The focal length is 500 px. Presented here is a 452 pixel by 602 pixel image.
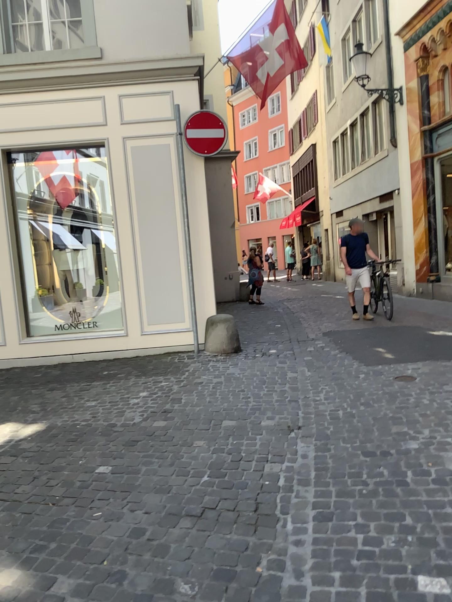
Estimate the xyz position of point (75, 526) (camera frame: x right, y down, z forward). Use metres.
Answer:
(-0.76, 1.15, 2.51)

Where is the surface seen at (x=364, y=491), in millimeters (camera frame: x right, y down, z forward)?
(737, 1028, 2662)

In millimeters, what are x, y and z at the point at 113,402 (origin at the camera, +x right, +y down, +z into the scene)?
(-1018, 921, 4453)

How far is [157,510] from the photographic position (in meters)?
2.63

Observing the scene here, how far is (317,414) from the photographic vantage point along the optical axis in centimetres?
390

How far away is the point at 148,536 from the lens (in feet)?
7.86

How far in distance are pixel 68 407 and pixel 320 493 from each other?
259cm

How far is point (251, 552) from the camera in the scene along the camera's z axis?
2.23m

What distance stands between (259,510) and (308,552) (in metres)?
0.42

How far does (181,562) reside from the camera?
219 cm

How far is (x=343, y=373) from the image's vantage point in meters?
4.90

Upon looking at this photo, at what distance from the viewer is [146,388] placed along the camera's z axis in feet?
15.8

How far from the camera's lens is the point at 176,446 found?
343 centimetres

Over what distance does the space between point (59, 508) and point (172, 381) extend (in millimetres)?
2335

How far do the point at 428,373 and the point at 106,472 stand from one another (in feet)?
9.71

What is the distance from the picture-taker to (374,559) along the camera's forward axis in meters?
2.11

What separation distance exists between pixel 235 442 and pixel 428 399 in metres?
1.58
